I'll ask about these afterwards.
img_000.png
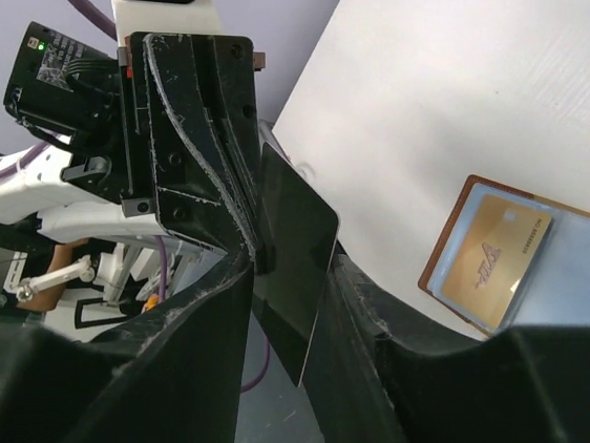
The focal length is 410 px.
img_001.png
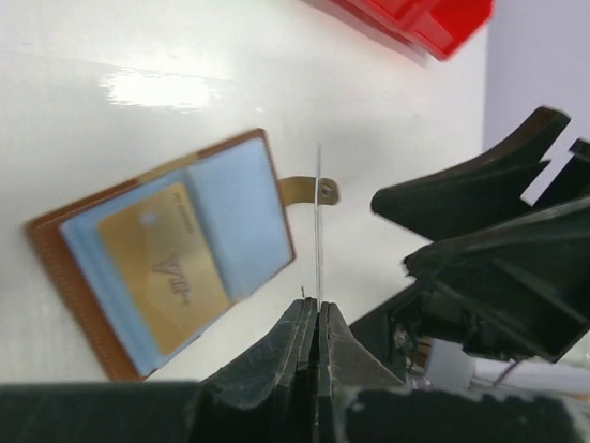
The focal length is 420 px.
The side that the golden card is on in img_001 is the left.
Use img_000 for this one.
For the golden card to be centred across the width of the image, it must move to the left.
